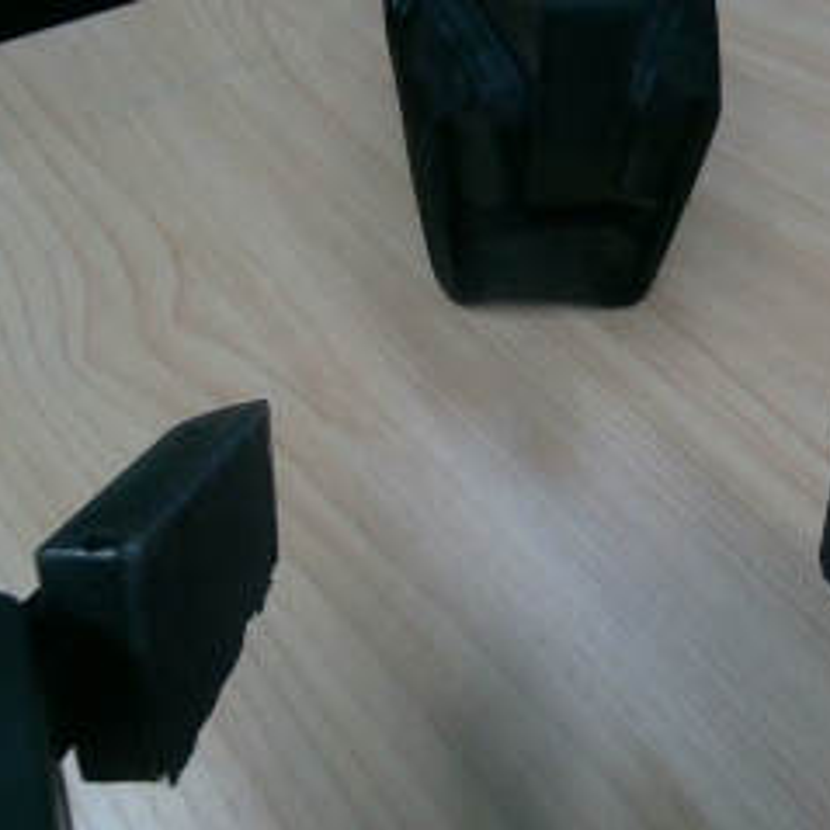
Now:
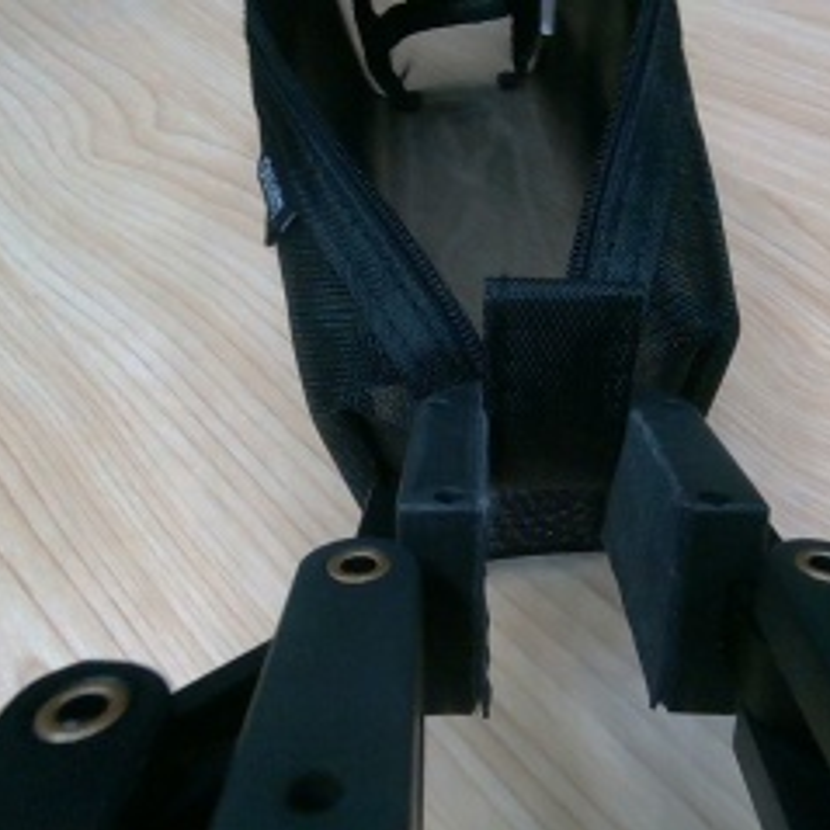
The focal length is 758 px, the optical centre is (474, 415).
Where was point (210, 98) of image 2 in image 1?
[251, 276]
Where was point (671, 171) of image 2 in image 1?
moved
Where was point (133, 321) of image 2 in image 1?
hidden
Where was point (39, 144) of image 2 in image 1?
[14, 324]
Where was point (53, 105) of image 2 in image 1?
[40, 256]
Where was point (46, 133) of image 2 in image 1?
[25, 306]
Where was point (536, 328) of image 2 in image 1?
moved
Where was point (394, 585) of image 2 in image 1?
on the gripper
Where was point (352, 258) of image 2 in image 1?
moved
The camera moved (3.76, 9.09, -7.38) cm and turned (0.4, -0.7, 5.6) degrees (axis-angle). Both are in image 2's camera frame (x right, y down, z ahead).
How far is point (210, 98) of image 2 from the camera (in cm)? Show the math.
In image 1: (251, 276)
Lens distortion: small
Without the rotation = (251, 276) rotated by (-0.4, 0.7, -5.6) degrees = (249, 304)
Disparity in y = 304 - 98 = 206 px
Pixels from centre = 304 - 415 = -111 px
Depth = (focal length * move down - pixels from centre * move ahead) / disparity = (758 * 9.09 - (-111) * (-7.38)) / 206 = (6890.22 - 819.18) / 206 = 6071.04 / 206 = 29.5 cm
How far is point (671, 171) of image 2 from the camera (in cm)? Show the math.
In image 1: it moved, so can't triangulate
Depth ~ 11.4 cm
